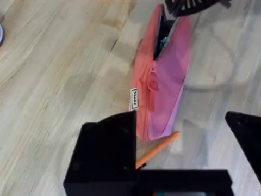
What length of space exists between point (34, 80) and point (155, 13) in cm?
25.1

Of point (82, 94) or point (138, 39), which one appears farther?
point (138, 39)

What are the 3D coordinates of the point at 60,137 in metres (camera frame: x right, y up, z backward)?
(-0.125, -0.070, -0.356)

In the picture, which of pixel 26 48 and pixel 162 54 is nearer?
pixel 162 54

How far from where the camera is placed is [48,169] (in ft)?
1.12

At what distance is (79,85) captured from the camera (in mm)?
379

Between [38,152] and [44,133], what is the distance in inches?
1.32

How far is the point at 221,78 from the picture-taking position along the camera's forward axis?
388 millimetres

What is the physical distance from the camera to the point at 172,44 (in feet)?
1.02

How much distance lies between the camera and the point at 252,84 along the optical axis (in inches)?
15.20

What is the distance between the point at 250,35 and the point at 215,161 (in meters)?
0.27

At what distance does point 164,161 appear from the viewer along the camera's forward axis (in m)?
0.35

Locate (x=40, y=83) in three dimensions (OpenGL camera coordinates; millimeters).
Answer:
(-169, 27, -379)

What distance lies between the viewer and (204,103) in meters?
0.38

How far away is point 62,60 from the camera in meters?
0.39

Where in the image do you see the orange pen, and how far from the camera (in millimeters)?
(156,150), 347 millimeters

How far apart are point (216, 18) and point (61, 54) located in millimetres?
331

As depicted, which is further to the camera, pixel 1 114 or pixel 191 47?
pixel 191 47
